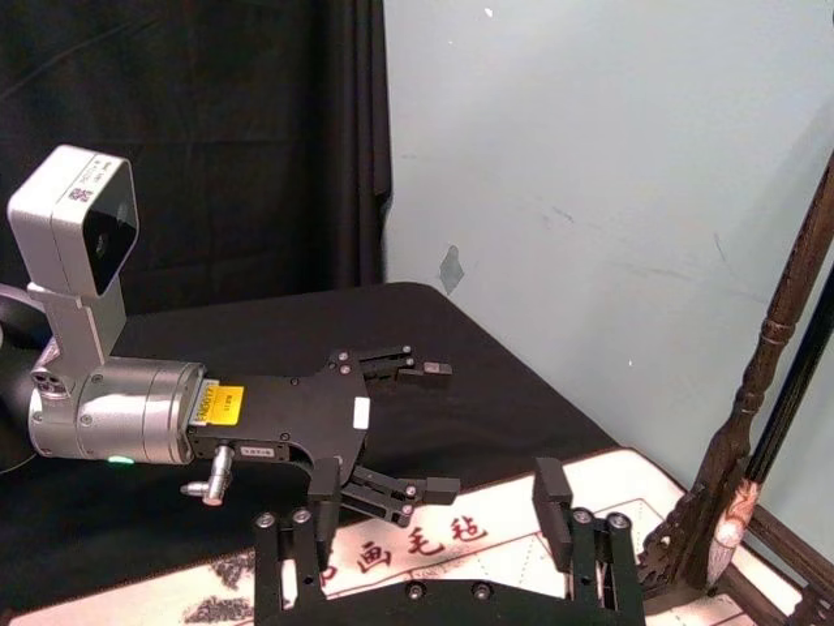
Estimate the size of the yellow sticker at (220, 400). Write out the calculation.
Actual span ≈ 2.4 cm
Opposite edges: (217, 426), (222, 386)
Span in the image = sqrt((222 - 217)^2 + (426 - 386)^2) = 40 px
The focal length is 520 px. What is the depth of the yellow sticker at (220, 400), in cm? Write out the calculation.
Depth = focal length * actual span / span in the image = 520 * 2.4 / 40 = 31.2 cm
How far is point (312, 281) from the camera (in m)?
1.005
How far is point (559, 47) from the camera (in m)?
0.502
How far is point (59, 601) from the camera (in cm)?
32.9
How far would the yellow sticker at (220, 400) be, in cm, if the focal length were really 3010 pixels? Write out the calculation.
Depth = focal length * actual span / span in the image = 3010 * 2.4 / 40 = 180.6 cm
